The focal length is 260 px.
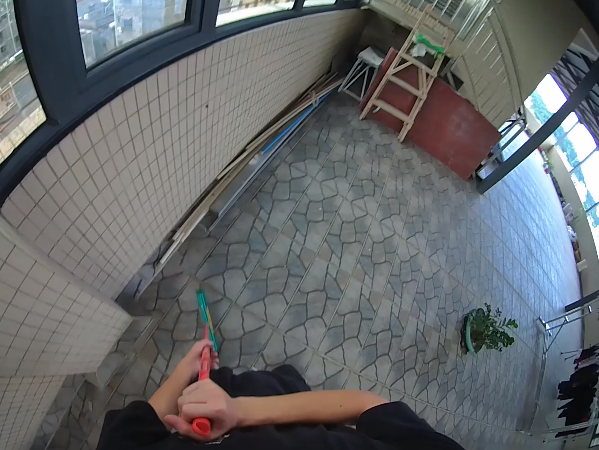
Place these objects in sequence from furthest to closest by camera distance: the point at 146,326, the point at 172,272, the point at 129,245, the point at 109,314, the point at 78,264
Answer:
1. the point at 172,272
2. the point at 146,326
3. the point at 129,245
4. the point at 109,314
5. the point at 78,264

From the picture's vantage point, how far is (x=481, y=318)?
1.78 metres

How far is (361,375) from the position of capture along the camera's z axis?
59.21 inches

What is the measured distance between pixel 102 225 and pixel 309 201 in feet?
4.95

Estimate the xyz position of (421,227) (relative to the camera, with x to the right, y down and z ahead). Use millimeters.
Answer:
(1211, 11, 2368)

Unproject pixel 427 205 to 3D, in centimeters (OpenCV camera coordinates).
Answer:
(138.9, -22.2, 256.8)

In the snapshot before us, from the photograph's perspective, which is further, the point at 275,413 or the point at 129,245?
the point at 129,245

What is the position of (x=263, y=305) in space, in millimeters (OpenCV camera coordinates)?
(-214, 497, 1543)

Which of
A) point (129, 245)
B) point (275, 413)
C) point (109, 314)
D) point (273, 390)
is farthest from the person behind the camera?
point (129, 245)

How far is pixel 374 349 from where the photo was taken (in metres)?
1.63

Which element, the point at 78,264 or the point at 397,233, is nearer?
the point at 78,264

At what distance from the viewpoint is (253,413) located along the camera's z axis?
31.0cm

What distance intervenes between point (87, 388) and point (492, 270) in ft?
13.19

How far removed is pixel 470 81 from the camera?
229.3cm

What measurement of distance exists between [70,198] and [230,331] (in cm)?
114.9

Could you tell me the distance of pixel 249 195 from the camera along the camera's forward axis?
1.93 metres

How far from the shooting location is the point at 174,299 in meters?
1.37

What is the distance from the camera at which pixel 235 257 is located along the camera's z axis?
165.9 centimetres

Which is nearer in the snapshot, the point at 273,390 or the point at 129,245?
the point at 273,390

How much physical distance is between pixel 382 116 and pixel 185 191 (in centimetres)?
264.6

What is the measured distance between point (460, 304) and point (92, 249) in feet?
9.22

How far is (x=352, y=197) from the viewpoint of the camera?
2.24 metres

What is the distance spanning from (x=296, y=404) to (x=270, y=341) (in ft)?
3.95
